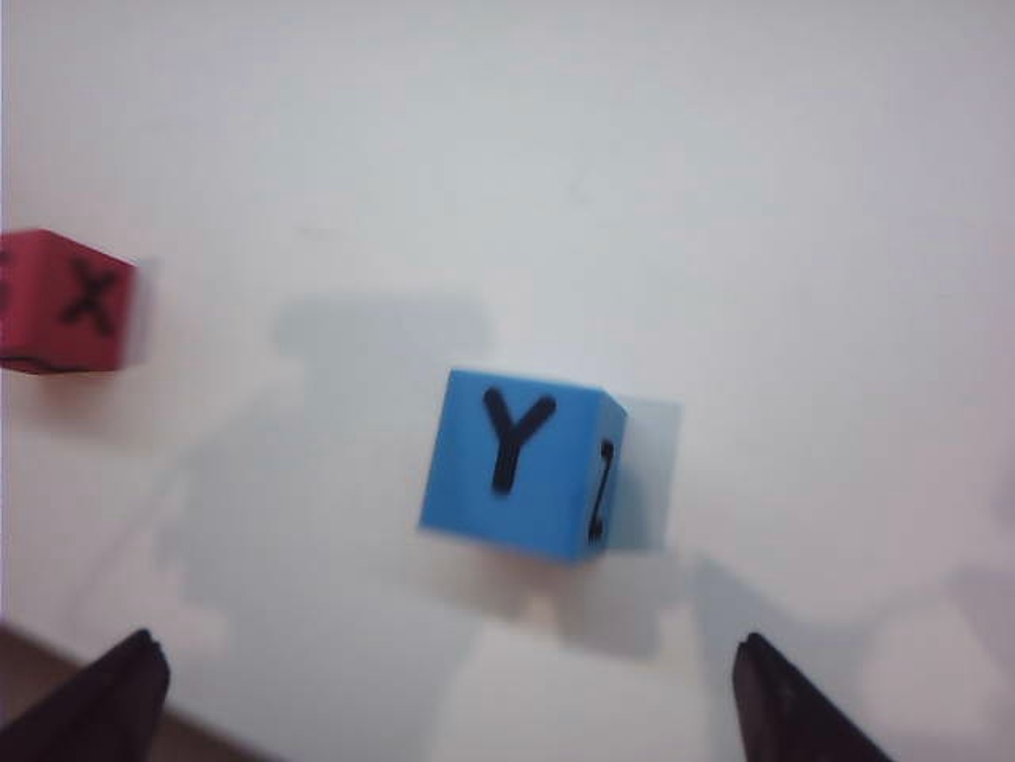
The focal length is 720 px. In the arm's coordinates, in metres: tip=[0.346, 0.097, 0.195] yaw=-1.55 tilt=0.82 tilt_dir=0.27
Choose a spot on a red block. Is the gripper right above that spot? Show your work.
Red block: at (64, 300)
Going straight down, the gripper lands at: (616, 597)
Error right in the image ≈ -0.230 m
Error up in the image ≈ 0.115 m
Image right, in the arm's axes = (cos(yaw), sin(yaw)) = (cos(-1.55), sin(-1.55)) = (0.021, -1.000)
Image up, in the arm's axes = (-sin(yaw), cos(yaw)) = (1.000, 0.021)
Move = error right × image right + error up × image up = -0.230 × (0.021, -1.000) + 0.115 × (1.000, 0.021) = (0.110, 0.232) m
Goal = tip + move = (0.346, 0.097) + (0.110, 0.232) = (0.456, 0.329) m
Length of the move = √(0.110² + 0.232²) = 0.257 m
Lined up (within 0.02 m)? 0.257 ≥ 0.02, so no
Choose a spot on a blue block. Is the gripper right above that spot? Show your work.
Blue block: at (524, 461)
Going straight down, the gripper lands at: (616, 597)
Error right in the image ≈ -0.020 m
Error up in the image ≈ 0.040 m
Image right, in the arm's axes = (cos(yaw), sin(yaw)) = (cos(-1.55), sin(-1.55)) = (0.021, -1.000)
Image up, in the arm's axes = (-sin(yaw), cos(yaw)) = (1.000, 0.021)
Move = error right × image right + error up × image up = -0.020 × (0.021, -1.000) + 0.040 × (1.000, 0.021) = (0.040, 0.021) m
Goal = tip + move = (0.346, 0.097) + (0.040, 0.021) = (0.386, 0.118) m
Length of the move = √(0.040² + 0.021²) = 0.045 m
Lined up (within 0.02 m)? 0.045 ≥ 0.02, so no
